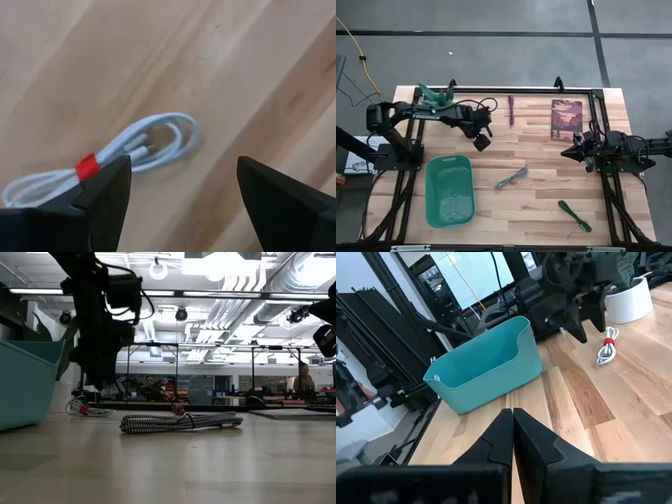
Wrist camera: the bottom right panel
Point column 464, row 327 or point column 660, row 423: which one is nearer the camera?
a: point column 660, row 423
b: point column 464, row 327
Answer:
a
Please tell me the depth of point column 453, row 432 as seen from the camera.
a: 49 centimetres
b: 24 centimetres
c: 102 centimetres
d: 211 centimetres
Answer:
a
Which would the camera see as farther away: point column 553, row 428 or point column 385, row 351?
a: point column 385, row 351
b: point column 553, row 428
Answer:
a
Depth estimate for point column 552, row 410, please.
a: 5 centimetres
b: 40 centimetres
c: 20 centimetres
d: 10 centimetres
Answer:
b
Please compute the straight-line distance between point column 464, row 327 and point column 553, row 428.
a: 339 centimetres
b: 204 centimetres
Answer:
a
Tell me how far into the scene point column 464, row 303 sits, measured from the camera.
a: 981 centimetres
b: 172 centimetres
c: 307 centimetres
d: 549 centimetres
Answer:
c
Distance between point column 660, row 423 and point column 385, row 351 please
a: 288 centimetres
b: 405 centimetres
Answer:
a
